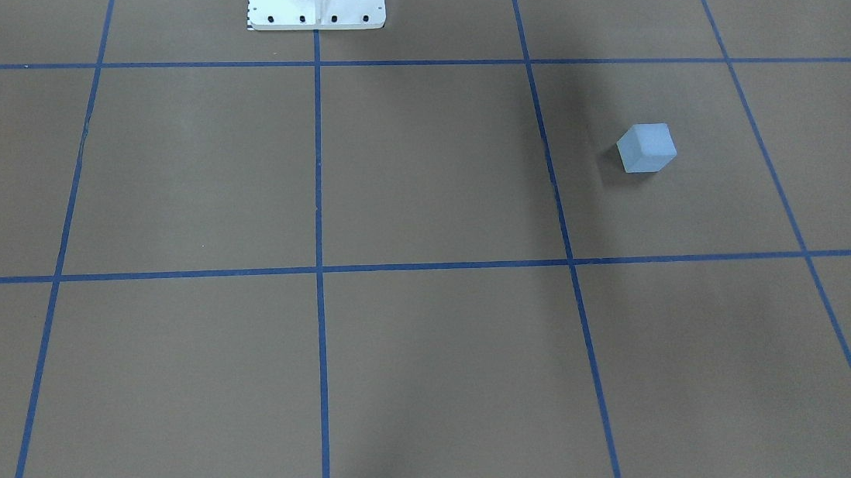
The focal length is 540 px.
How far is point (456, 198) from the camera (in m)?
0.893
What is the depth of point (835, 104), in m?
1.013
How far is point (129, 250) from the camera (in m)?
0.832
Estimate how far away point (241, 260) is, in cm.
83.6
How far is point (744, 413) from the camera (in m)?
0.773
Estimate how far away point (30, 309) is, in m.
0.787
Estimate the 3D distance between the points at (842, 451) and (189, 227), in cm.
100.7
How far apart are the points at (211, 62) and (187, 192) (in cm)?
26.0
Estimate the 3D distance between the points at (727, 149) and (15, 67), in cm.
128.9
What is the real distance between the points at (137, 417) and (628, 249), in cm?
78.9
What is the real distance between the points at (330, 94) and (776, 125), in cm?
82.5
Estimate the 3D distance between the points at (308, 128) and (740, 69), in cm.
84.4
